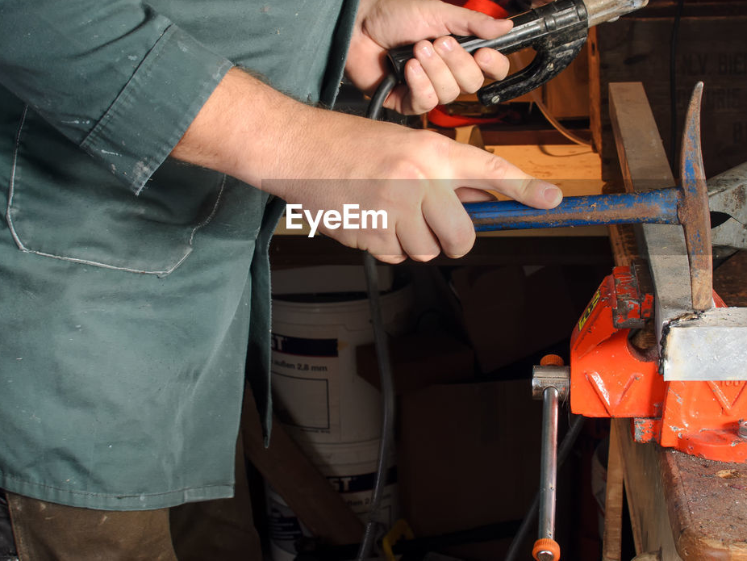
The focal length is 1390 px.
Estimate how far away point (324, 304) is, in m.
1.718
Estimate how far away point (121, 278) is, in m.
1.085
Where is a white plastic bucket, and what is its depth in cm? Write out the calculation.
Position in the image: (330, 365)
Endpoints: (309, 441), (346, 295)
Apparent size = sqrt((346 - 309)^2 + (441 - 295)^2) = 151 px
Real size: about 19.0 cm
Distance = focal length * real size / apparent size = 1390 * 19.0 / 151 = 174.9 cm
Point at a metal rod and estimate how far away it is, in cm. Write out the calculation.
Position in the image: (548, 465)
Endpoints: (544, 560), (551, 387)
Apparent size = sqrt((551 - 544)^2 + (560 - 387)^2) = 173 px
Real size: about 13.0 cm
Distance = focal length * real size / apparent size = 1390 * 13.0 / 173 = 104.5 cm
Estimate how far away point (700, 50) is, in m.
1.652
